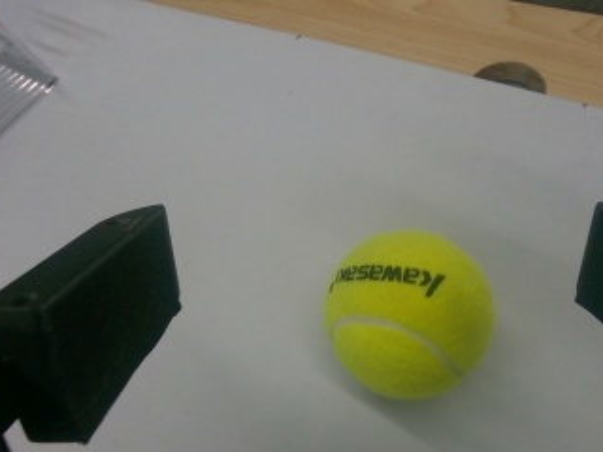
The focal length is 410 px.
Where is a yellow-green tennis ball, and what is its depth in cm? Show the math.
Position in the image: (411, 313)
Endpoints: (349, 255), (466, 372)
Apparent size = sqrt((466 - 349)^2 + (372 - 255)^2) = 165 px
Physical size ≈ 5.9 cm
Distance = focal length * physical size / apparent size = 410 * 5.9 / 165 = 14.7 cm
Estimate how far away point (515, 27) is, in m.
0.299
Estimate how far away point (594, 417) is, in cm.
16.6
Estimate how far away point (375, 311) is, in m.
0.139
